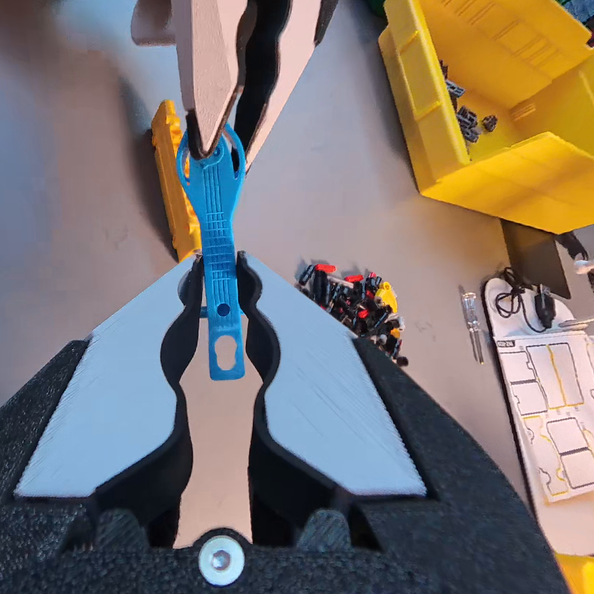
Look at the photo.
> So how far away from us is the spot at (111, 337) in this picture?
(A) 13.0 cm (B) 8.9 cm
(B) 8.9 cm
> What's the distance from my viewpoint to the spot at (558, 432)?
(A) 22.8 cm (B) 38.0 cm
(B) 38.0 cm
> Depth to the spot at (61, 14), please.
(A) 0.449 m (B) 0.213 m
(B) 0.213 m
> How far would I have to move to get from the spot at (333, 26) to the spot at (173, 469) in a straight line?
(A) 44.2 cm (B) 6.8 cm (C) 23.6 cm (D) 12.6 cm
(A) 44.2 cm
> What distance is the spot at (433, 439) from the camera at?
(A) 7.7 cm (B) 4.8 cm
(A) 7.7 cm
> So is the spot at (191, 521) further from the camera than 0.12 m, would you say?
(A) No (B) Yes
(B) Yes
